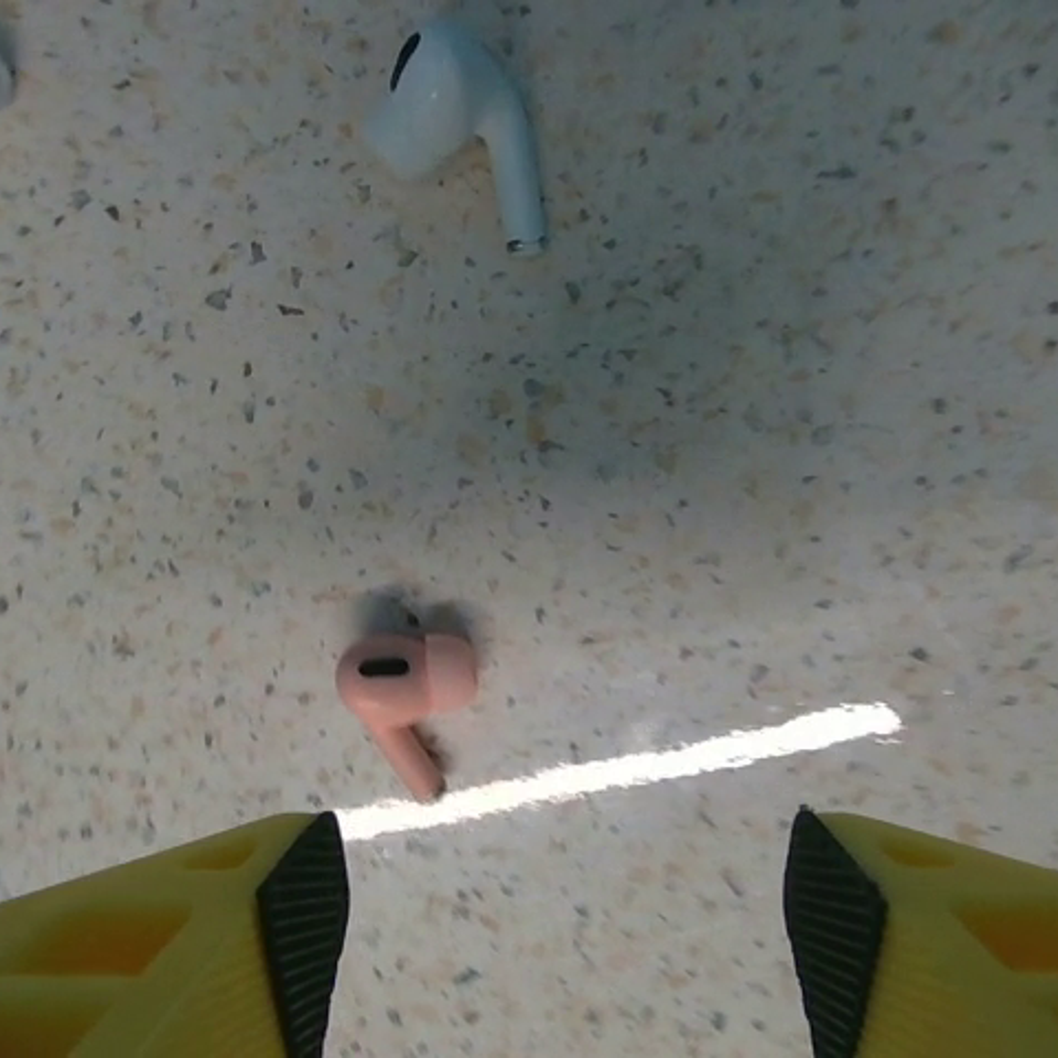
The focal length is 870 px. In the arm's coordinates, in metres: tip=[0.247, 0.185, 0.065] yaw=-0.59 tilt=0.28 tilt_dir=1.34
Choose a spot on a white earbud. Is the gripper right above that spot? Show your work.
White earbud: at (452, 93)
Spot straight below the gripper: (595, 678)
Error right in the picture ≈ -0.017 m
Error up in the picture ≈ 0.088 m
Picture right, in the arm's axes = (cos(yaw), sin(yaw)) = (cos(-0.59), sin(-0.59)) = (0.831, -0.556)
Picture up, in the arm's axes = (-sin(yaw), cos(yaw)) = (0.556, 0.831)
Move = error right × picture right + error up × picture up = -0.017 × (0.831, -0.556) + 0.088 × (0.556, 0.831) = (0.035, 0.083) m
Target = tip + move = (0.247, 0.185) + (0.035, 0.083) = (0.282, 0.268) m
Length of the move = √(0.035² + 0.083²) = 0.090 m
Lined up (within 0.02 m)? 0.090 ≥ 0.02, so no
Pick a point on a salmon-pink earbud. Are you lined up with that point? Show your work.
Salmon-pink earbud: at (400, 682)
Spot straight below the gripper: (595, 678)
Error right in the picture ≈ -0.030 m
Error up in the picture ≈ 0.004 m
Picture right, in the arm's axes = (cos(yaw), sin(yaw)) = (cos(-0.59), sin(-0.59)) = (0.831, -0.556)
Picture up, in the arm's axes = (-sin(yaw), cos(yaw)) = (0.556, 0.831)
Move = error right × picture right + error up × picture up = -0.030 × (0.831, -0.556) + 0.004 × (0.556, 0.831) = (-0.023, 0.020) m
Target = tip + move = (0.247, 0.185) + (-0.023, 0.020) = (0.224, 0.205) m
Length of the move = √((-0.023)² + 0.020²) = 0.030 m
Lined up (within 0.02 m)? 0.030 ≥ 0.02, so no
